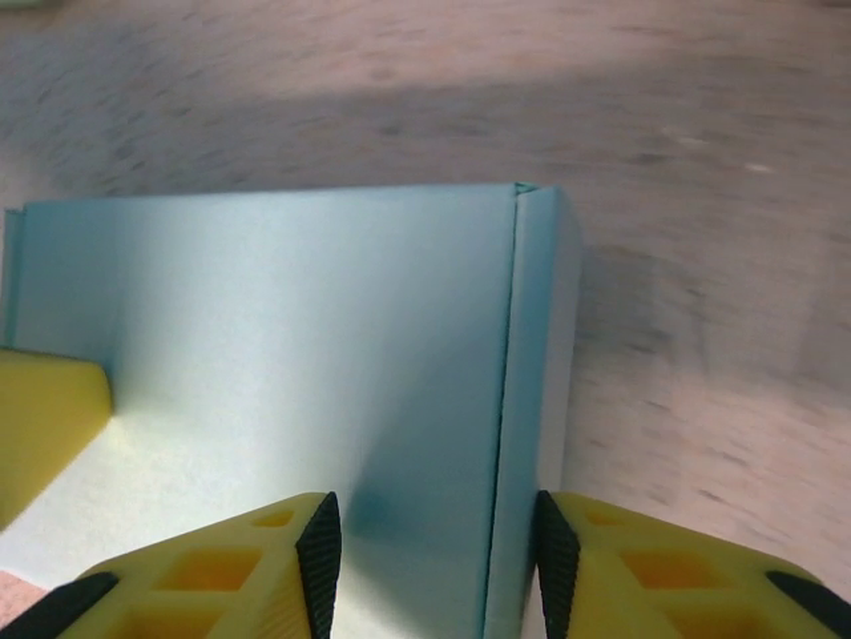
lateral correction for the box at pixel (364,345): Left
axial distance tip to the box at pixel (364,345): 0.7 inches
the box at pixel (364,345) vertical alignment error from the gripper's centerline, hand camera: Up by 1.0 inches
